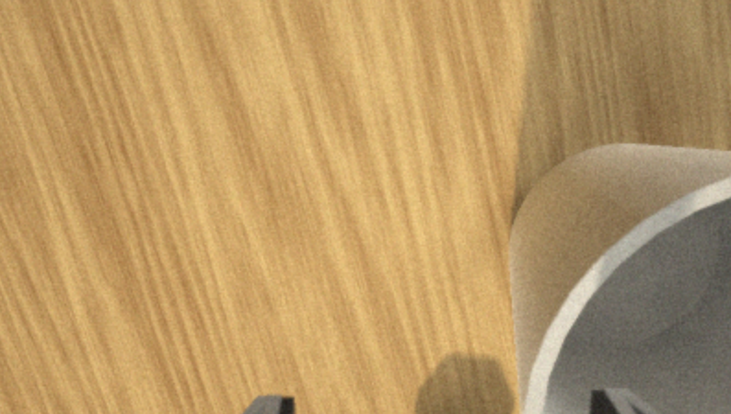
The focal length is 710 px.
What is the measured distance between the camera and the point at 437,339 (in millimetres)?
212

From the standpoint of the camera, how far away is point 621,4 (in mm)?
186

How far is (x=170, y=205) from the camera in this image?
0.204m

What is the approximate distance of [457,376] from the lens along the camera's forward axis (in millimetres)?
215

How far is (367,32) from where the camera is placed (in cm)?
19.0
